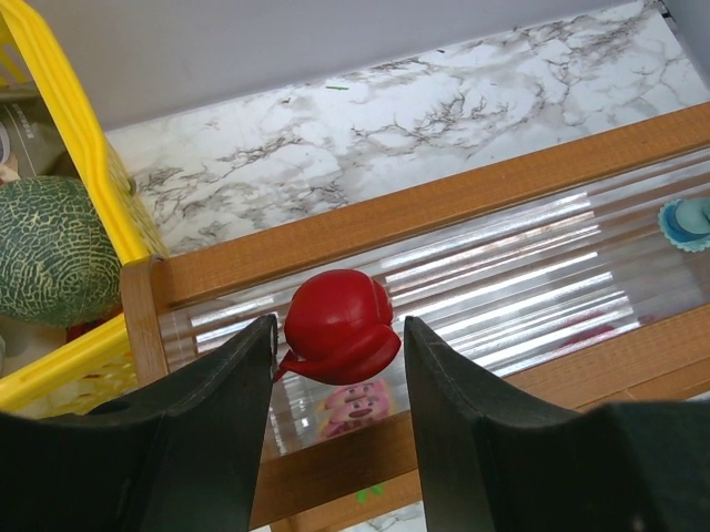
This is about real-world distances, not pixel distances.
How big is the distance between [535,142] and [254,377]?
1.690 ft

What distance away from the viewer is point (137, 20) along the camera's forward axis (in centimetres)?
40.1

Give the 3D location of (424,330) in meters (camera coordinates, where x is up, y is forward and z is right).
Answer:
(-0.017, 0.125, 0.019)

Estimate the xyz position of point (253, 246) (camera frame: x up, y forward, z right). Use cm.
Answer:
(1.0, 17.6, -4.2)

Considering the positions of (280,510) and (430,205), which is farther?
(430,205)

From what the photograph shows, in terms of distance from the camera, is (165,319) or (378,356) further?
(165,319)

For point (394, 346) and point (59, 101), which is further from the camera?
point (59, 101)

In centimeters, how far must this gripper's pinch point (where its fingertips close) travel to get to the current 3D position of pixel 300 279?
3.8

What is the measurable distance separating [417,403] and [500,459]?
0.065 meters

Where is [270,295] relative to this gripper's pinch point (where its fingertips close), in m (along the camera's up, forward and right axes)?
(0.009, 0.028, -0.029)

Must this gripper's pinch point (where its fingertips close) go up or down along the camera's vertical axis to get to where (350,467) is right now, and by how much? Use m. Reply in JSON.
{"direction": "down", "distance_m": 0.051}

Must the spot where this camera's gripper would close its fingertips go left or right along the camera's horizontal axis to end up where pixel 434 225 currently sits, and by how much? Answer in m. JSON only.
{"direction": "right", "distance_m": 0.038}

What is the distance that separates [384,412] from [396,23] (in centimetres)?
48.7

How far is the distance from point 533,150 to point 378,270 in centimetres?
42.5

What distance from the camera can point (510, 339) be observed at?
0.596ft

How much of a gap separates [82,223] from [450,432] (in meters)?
0.328

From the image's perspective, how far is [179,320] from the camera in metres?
0.167

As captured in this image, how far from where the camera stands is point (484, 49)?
56.3 cm

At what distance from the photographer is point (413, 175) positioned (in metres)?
0.512

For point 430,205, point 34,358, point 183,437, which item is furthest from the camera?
point 34,358

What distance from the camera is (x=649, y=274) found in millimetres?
189

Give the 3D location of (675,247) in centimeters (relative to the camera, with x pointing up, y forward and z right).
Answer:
(1.1, 19.1, 14.1)

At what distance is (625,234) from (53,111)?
312 mm

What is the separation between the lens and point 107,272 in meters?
0.327

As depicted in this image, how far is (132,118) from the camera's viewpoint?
0.510 meters

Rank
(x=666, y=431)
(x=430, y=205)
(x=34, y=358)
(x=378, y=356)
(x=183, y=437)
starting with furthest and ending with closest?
(x=34, y=358) → (x=430, y=205) → (x=378, y=356) → (x=183, y=437) → (x=666, y=431)

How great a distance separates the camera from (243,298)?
0.176 metres
